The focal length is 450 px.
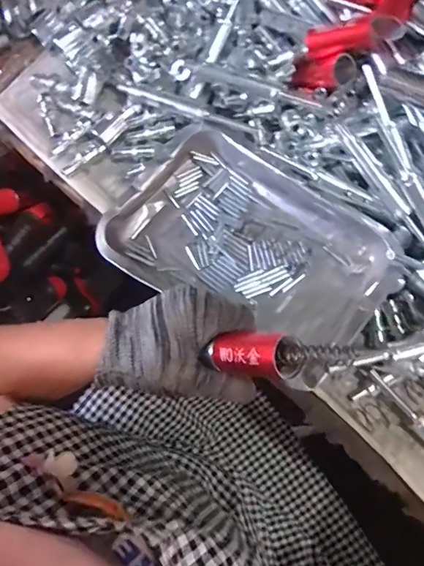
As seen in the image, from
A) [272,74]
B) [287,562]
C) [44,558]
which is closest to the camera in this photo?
[44,558]

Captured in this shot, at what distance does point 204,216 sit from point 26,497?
0.31 m

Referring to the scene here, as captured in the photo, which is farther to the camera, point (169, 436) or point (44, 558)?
point (169, 436)

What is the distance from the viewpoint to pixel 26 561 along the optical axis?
20.2cm

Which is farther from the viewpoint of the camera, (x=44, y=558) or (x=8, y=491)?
(x=8, y=491)

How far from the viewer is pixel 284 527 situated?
554mm

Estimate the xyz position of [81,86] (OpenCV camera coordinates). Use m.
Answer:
(-0.139, -0.209, 0.483)

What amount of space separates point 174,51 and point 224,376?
342 millimetres

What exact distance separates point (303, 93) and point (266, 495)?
49.2cm

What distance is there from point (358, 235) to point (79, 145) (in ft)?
1.01

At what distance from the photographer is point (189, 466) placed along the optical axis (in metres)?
0.48

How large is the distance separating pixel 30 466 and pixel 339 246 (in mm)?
328

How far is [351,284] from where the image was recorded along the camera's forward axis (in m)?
0.43

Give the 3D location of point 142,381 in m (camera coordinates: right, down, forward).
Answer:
(-0.049, 0.070, 0.323)

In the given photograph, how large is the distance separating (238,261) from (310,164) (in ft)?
0.39

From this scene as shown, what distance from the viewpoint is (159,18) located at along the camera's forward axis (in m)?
0.51

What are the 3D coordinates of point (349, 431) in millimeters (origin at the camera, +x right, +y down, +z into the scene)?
(128, 138, 422)

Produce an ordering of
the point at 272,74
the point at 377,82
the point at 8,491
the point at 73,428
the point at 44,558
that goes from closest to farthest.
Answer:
1. the point at 44,558
2. the point at 8,491
3. the point at 73,428
4. the point at 377,82
5. the point at 272,74

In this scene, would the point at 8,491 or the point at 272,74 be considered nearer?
the point at 8,491

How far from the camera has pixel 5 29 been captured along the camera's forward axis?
20.44 inches

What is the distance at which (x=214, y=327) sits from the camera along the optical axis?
0.32 m

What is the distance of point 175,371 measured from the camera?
317mm

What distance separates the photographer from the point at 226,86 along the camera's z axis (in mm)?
467
